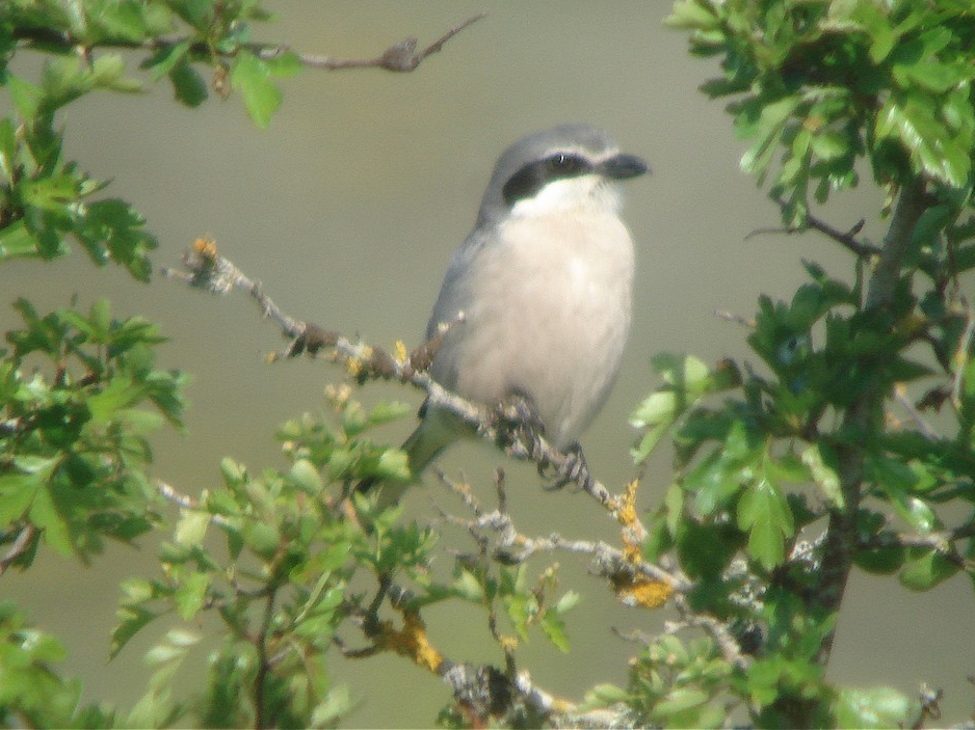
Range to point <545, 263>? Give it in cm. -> about 115 centimetres
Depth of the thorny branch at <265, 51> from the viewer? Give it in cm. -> about 73 centimetres
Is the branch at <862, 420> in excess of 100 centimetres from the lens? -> no
